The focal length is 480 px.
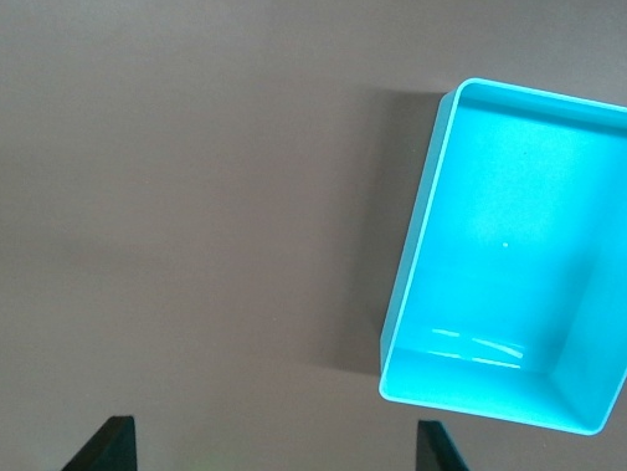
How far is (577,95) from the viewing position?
1.671ft

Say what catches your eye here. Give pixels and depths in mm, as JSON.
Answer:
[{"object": "bin", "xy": [409, 280], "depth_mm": 465}]

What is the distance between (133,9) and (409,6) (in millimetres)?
282

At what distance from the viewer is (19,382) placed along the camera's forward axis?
0.620 metres

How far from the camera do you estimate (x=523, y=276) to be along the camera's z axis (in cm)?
56.0

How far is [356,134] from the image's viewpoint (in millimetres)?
525

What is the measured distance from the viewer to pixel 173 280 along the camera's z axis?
576 millimetres

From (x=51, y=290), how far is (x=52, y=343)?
7.4 cm

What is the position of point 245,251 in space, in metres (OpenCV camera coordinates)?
(-0.080, 0.019, 0.564)

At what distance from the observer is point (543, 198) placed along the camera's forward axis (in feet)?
1.759

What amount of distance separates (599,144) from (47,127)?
604 mm

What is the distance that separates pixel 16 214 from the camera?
0.561 meters

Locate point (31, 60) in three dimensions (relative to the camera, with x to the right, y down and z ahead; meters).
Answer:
(-0.302, -0.187, 0.517)

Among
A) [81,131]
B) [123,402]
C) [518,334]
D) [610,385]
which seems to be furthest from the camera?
[123,402]

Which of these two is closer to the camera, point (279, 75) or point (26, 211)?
point (279, 75)

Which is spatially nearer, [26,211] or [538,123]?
[538,123]

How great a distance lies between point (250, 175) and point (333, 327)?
0.680ft

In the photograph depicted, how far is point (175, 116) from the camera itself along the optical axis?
527 millimetres
